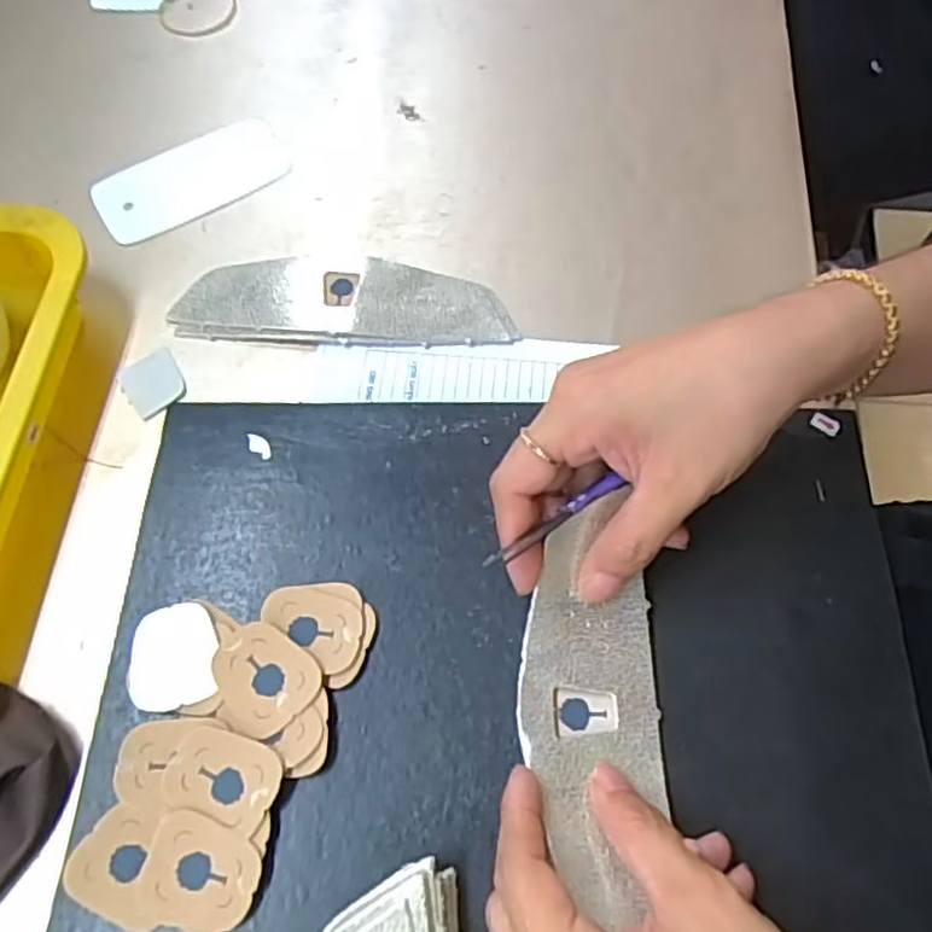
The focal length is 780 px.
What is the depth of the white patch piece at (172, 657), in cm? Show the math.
Endpoints: (172, 604), (172, 712)
True size ≈ 4.0 cm
Size in pixels = 712 - 604 = 108 px
Depth = focal length * true size / size in pixels = 780 * 4.0 / 108 = 28.9 cm
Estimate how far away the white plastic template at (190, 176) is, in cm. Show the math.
Endpoints: (101, 221), (283, 143)
True size ≈ 11.0 cm
Size in pixels = sqrt((283 - 101)^2 + (221 - 143)^2) = 198 px
Depth = focal length * true size / size in pixels = 780 * 11.0 / 198 = 43.3 cm
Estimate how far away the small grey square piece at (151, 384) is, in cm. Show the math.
Endpoints: (127, 399), (180, 370)
True size ≈ 3.0 cm
Size in pixels = sqrt((180 - 127)^2 + (399 - 370)^2) = 60 px
Depth = focal length * true size / size in pixels = 780 * 3.0 / 60 = 39.0 cm
